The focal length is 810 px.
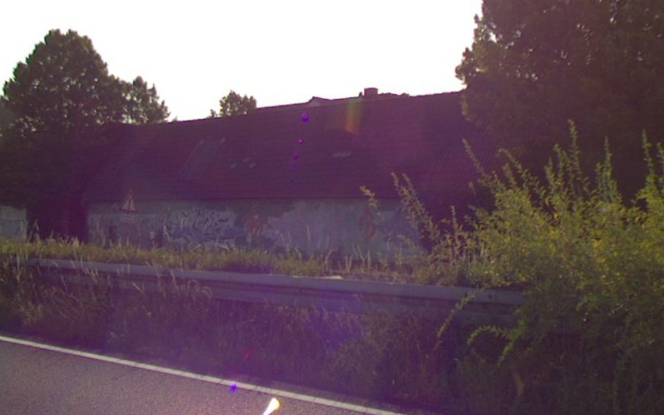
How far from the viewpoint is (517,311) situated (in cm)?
647

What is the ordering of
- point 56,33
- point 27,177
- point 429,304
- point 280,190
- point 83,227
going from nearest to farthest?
point 429,304, point 280,190, point 27,177, point 56,33, point 83,227

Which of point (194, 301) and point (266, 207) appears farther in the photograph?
point (266, 207)

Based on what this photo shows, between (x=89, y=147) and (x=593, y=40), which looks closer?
(x=593, y=40)

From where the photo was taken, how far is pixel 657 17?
21.4 m

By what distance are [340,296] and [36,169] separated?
40.6m

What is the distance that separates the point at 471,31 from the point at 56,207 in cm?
2779

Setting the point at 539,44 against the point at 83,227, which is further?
the point at 83,227

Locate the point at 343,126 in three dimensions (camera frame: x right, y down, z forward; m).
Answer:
(0.43, -3.36, 34.35)

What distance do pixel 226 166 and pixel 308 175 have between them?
5.33 metres

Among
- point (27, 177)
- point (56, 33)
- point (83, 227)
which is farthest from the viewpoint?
point (83, 227)

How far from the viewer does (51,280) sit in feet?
34.4

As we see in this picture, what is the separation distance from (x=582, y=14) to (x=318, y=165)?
44.9ft

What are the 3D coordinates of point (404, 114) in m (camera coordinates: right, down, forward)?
(2.87, -3.62, 32.66)

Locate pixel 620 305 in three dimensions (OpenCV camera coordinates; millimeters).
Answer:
(2086, 695, 6074)

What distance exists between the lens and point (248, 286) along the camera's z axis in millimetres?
8504

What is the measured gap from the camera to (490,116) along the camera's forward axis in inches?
965

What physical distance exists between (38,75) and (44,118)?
8.26ft

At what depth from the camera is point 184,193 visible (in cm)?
3704

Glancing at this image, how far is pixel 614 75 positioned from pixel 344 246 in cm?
1306

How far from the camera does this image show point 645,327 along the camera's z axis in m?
5.98

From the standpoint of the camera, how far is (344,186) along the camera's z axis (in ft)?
104

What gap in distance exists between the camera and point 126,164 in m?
41.9
